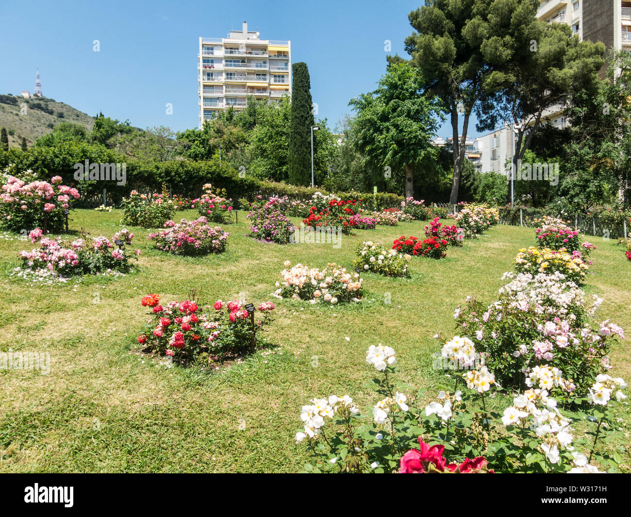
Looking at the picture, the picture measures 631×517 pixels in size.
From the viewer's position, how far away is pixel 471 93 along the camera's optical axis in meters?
27.5

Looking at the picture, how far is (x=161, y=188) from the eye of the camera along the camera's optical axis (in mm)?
17203

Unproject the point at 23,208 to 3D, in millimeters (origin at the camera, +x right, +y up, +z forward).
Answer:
(-6539, 1118, 8781)

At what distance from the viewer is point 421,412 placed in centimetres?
229

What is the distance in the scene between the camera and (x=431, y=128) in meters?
28.8

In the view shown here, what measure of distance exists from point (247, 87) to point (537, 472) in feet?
256

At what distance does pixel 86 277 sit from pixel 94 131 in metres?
55.0

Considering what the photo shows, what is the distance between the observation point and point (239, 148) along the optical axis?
4881 cm

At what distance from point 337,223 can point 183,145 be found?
4299cm

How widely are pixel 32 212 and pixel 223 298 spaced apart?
5.68 metres

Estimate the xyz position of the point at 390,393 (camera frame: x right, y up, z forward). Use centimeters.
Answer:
(46, -82, 240)

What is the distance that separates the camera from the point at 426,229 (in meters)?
12.8

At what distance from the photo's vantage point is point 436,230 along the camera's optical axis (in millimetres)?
12734

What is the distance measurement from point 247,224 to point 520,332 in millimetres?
12121

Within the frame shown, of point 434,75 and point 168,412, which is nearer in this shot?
point 168,412

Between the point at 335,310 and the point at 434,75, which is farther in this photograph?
the point at 434,75

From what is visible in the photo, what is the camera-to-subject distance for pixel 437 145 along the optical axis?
109 ft

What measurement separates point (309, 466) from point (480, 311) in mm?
3354

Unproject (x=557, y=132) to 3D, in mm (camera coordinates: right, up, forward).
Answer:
(17720, 9223, 28703)

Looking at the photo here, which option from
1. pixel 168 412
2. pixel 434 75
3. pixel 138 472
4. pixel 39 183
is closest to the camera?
pixel 138 472

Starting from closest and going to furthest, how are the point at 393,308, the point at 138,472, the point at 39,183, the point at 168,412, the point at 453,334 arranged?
the point at 138,472, the point at 168,412, the point at 453,334, the point at 393,308, the point at 39,183

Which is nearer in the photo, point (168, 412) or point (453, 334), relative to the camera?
point (168, 412)

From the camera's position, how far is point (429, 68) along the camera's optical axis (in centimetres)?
2734
